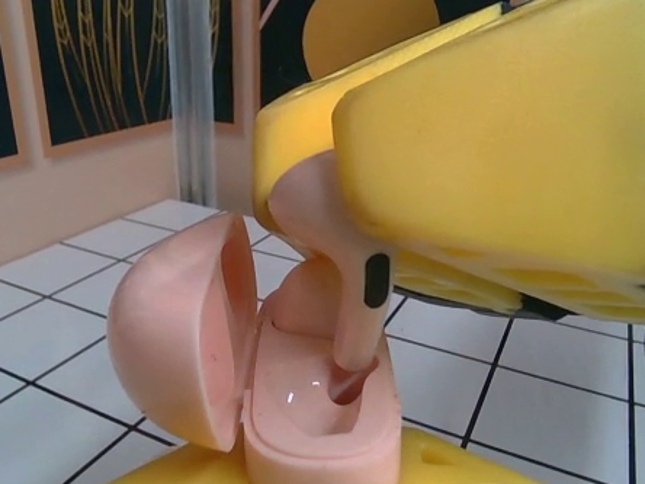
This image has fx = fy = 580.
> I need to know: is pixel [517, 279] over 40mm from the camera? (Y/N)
Y.
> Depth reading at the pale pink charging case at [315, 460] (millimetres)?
65mm.
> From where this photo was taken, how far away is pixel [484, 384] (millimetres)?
443mm.
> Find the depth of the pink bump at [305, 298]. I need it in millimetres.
87mm.
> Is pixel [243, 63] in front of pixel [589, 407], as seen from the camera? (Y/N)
N.
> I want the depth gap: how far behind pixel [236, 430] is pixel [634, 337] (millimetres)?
444mm.
